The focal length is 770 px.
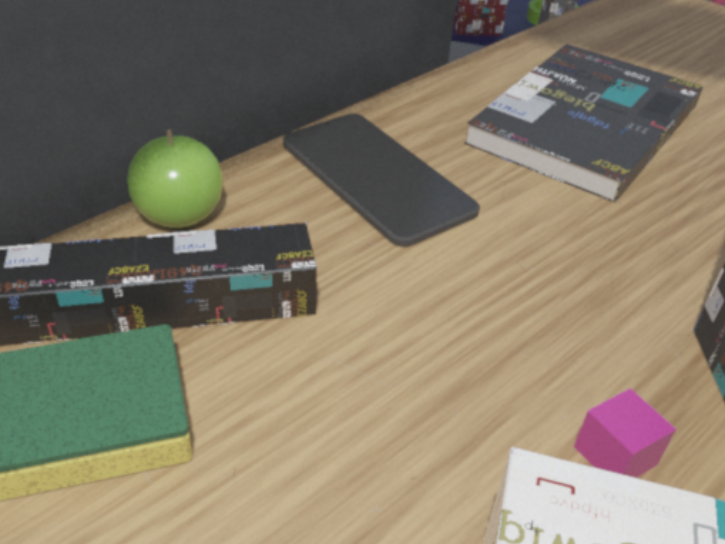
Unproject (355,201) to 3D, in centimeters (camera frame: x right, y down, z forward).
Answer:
(-0.5, -4.8, 53.2)

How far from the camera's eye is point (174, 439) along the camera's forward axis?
1.185ft

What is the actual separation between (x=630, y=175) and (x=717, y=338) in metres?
0.165

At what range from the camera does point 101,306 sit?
1.379 feet

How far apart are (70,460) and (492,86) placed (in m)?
0.486

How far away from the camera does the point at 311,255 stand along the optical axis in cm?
44.0

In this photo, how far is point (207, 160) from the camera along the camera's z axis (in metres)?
0.490

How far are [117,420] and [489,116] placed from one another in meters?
0.379

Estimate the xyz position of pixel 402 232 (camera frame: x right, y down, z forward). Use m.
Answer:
(0.026, -0.026, 0.508)

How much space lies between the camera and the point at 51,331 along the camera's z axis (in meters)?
0.425

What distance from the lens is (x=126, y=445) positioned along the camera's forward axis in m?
0.352

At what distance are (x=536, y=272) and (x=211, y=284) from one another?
0.207 metres

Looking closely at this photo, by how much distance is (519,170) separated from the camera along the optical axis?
0.586 metres

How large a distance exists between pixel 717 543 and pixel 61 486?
0.910ft

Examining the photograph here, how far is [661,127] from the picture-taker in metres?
0.606

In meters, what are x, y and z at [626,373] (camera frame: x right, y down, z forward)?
(0.146, 0.057, 0.436)

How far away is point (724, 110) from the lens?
671 mm

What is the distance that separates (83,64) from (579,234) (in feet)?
1.665
